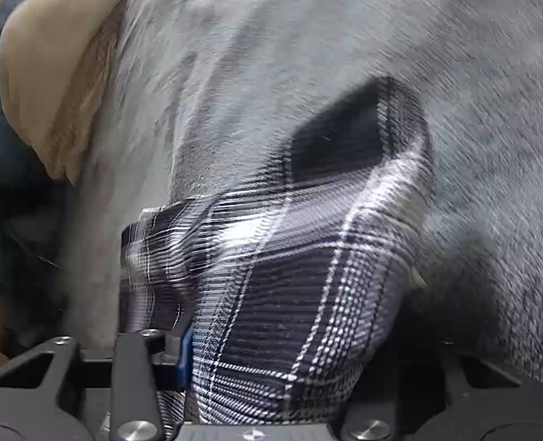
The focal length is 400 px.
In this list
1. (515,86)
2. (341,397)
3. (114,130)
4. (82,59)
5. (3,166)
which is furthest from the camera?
(3,166)

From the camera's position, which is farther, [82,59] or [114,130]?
[82,59]

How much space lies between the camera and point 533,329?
85 mm

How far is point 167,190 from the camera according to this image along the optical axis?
11.39 inches

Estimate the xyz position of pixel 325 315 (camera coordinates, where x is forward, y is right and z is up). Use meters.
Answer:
(0.078, 0.011, -0.019)

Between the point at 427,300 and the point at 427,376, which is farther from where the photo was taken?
the point at 427,300

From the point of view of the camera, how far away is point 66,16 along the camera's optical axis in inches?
22.98

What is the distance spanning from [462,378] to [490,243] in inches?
1.73

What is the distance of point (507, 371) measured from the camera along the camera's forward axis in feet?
0.265

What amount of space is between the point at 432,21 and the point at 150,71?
33.8 centimetres

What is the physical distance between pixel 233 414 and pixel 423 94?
112mm

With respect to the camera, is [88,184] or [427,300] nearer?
[427,300]

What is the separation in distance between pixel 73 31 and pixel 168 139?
0.479 meters

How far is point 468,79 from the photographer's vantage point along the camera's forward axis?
0.108 m

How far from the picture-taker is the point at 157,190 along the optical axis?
0.310 metres

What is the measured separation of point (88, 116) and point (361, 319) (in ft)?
2.296

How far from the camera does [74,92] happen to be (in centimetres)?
63.4

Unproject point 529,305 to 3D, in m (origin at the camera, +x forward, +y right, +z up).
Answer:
(0.087, 0.068, -0.022)

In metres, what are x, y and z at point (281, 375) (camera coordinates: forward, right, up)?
(0.078, 0.002, -0.032)

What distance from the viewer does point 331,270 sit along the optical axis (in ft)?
0.248

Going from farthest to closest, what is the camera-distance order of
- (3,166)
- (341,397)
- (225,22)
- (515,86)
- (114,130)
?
(3,166) → (114,130) → (225,22) → (515,86) → (341,397)

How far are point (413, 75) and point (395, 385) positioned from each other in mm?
101

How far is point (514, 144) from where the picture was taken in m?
0.095
